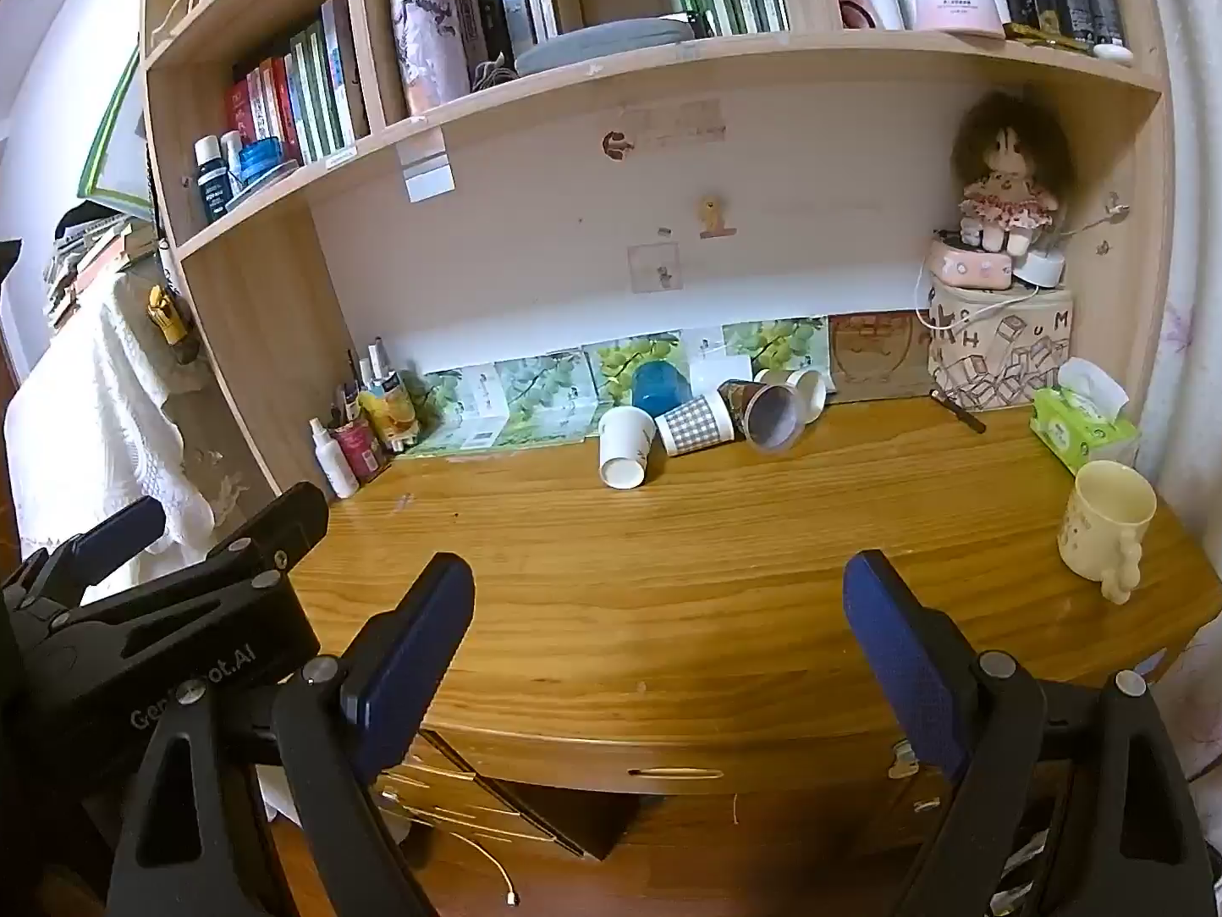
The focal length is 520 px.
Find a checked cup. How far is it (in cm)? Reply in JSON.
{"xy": [696, 424], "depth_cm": 62.4}
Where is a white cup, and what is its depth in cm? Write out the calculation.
Location: (625, 448)
Edges: (627, 406), (627, 489)
Span in pixels = 489 - 406 = 83 px
True span ≈ 10.2 cm
Depth = focal length * true span / span in pixels = 520 * 10.2 / 83 = 63.9 cm
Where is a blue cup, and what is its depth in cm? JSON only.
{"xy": [662, 386], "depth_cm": 72.5}
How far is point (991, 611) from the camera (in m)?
0.358
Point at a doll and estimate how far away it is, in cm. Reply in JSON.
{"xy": [1004, 181], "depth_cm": 50.5}
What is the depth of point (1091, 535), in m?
0.325
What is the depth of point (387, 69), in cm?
34.6
